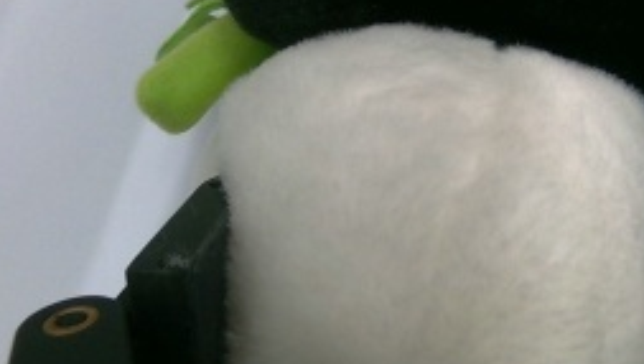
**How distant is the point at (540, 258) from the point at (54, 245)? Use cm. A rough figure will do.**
Looks like 20 cm.

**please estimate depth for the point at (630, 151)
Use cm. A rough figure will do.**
The point at (630, 151) sits about 7 cm away.

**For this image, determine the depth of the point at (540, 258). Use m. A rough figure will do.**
Around 0.07 m.

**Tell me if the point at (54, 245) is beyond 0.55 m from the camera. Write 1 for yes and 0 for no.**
0

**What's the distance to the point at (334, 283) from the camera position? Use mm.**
Somewhere near 77 mm.

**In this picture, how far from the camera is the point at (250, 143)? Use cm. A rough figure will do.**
That's 9 cm.

